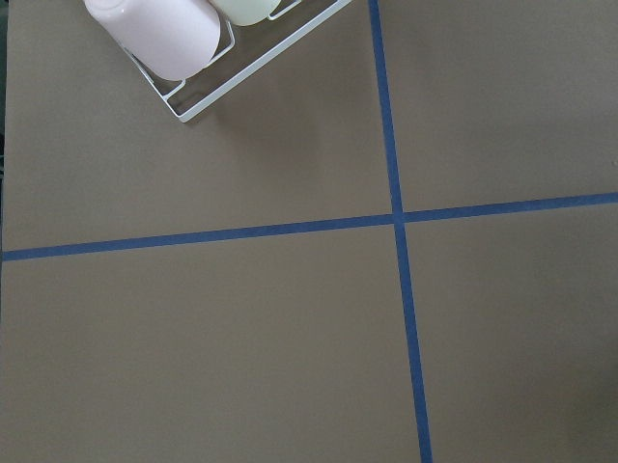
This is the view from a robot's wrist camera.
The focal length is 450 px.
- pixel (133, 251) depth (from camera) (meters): 0.443
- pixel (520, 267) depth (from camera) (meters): 0.413
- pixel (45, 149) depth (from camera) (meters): 0.466
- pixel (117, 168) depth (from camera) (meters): 0.457
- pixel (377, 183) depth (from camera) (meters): 0.434
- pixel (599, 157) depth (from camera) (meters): 0.421
